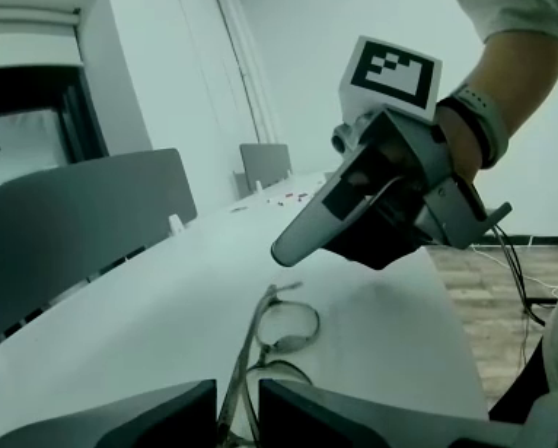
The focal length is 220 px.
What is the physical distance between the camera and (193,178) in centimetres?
86.0

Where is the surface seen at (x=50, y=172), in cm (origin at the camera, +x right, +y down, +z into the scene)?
(-44.6, -13.4, 30.8)

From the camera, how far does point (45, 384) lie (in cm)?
10.7

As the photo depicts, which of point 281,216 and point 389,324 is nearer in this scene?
point 389,324

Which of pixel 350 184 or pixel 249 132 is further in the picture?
pixel 249 132

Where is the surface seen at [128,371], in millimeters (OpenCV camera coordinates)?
(-130, 126, 135)

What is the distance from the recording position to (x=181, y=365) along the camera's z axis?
0.143 meters

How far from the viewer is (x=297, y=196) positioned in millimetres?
811

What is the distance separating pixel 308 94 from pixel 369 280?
177.0 centimetres

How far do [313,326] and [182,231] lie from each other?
58.3 centimetres

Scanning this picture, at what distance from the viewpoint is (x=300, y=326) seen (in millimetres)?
177

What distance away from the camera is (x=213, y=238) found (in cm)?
50.1

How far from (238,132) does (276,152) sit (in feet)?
0.934

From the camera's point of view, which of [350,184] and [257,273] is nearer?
[350,184]

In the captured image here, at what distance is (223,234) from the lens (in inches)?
20.29

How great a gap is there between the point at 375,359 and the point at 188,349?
6.02 inches

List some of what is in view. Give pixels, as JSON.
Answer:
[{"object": "glasses", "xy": [289, 327]}]

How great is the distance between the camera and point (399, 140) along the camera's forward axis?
0.141 meters
